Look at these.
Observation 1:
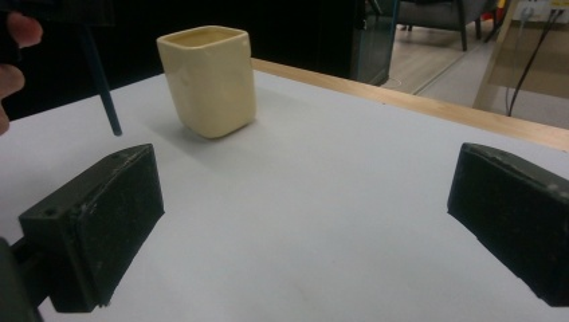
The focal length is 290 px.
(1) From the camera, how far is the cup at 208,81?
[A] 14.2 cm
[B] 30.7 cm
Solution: [B]
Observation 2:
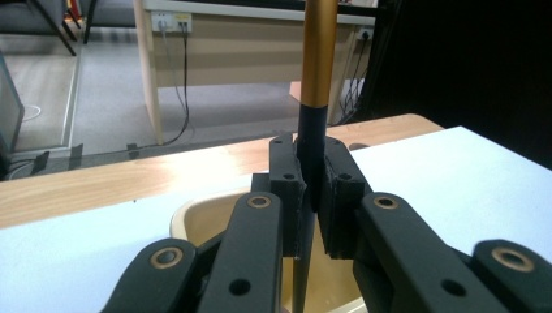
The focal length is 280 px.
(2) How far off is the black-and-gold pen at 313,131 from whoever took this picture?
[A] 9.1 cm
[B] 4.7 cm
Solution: [A]
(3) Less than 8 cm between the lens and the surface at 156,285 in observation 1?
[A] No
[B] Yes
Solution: [A]
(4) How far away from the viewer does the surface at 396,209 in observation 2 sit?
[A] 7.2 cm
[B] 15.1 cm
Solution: [A]
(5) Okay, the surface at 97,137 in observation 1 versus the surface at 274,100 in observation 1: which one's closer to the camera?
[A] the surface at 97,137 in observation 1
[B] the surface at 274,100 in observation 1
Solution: [A]
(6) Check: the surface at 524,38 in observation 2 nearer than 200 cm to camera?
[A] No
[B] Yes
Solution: [B]
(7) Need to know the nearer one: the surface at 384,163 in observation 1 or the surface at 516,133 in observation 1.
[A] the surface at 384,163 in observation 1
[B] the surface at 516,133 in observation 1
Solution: [A]
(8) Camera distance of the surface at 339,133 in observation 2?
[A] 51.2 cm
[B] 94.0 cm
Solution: [A]
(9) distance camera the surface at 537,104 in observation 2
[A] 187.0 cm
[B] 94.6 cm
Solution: [B]
